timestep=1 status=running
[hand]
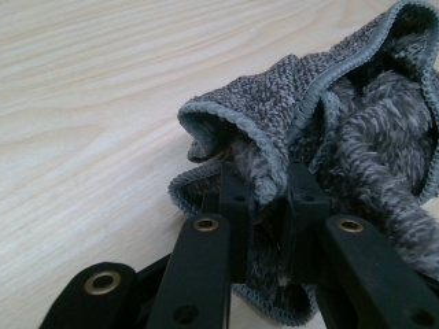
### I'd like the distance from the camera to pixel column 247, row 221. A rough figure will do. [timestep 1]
8 centimeters

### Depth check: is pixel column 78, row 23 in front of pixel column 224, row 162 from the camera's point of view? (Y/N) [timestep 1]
N

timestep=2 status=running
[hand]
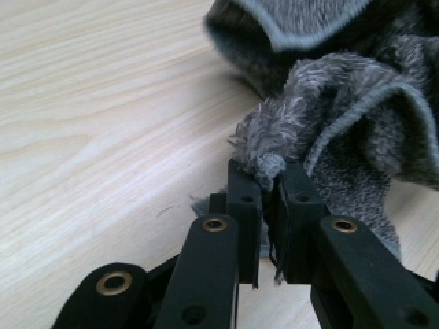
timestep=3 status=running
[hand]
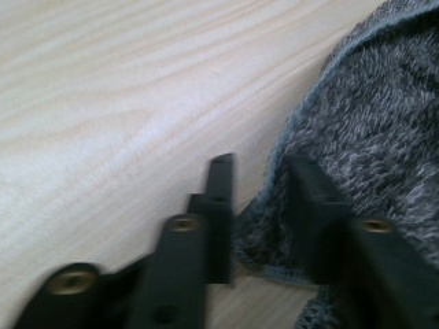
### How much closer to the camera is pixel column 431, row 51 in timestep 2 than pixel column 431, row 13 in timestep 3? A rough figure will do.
5 centimeters

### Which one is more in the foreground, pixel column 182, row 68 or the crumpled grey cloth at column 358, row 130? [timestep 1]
The crumpled grey cloth at column 358, row 130

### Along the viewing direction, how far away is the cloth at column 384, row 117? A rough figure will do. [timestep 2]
10 centimeters

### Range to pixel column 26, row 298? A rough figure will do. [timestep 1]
11 centimeters

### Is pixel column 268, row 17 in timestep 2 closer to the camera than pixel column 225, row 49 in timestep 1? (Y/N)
Y

